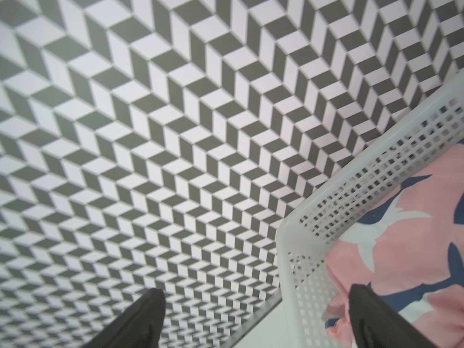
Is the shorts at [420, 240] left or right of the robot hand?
right
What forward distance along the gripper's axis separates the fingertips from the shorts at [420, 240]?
8.8 centimeters
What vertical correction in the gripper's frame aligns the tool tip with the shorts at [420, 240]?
down by 5.3 centimeters
